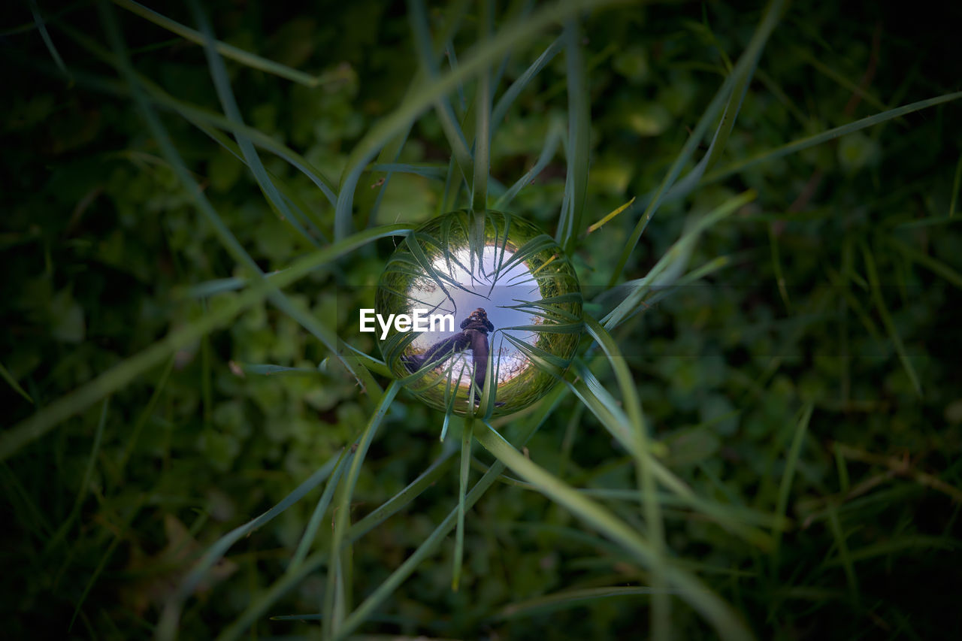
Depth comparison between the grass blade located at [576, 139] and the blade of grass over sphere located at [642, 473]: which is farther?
The grass blade

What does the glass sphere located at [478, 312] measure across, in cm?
Approximately 6.4 centimeters

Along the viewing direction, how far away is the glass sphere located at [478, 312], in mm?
Approximately 187 millimeters

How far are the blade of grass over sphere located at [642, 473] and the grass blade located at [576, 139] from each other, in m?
Approximately 0.102 meters

